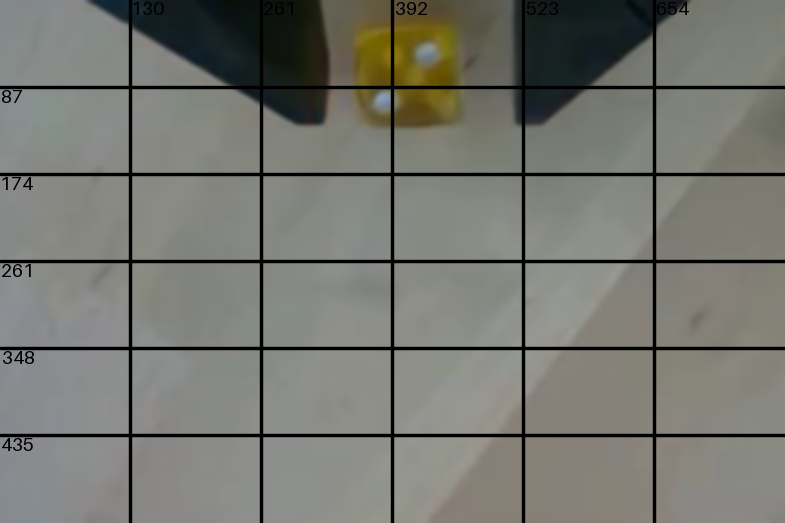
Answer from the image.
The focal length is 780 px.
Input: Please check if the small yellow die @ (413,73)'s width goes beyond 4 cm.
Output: No.
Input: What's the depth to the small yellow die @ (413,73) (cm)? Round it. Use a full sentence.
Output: Seen from the camera, the small yellow die @ (413,73) lies at a depth of 11 cm.
